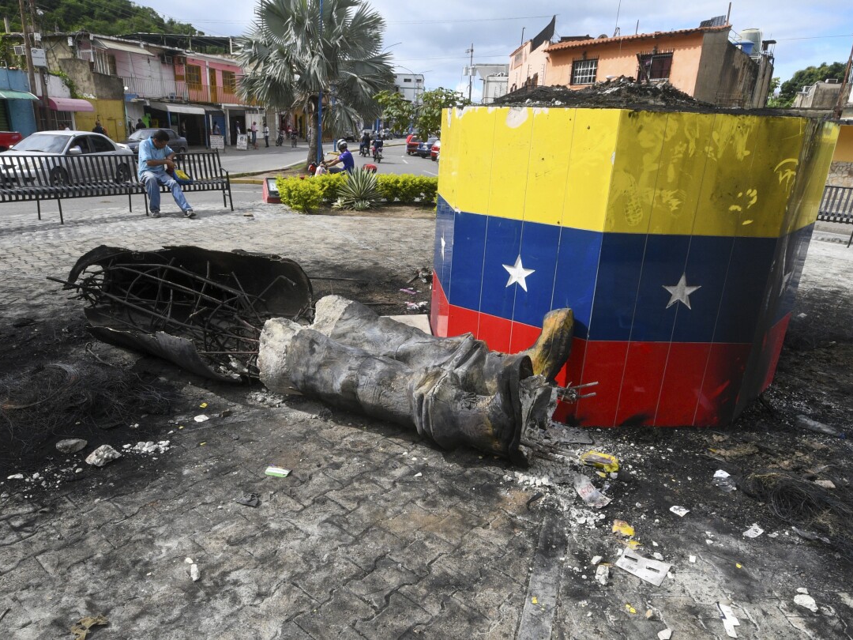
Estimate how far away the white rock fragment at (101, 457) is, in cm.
325.6
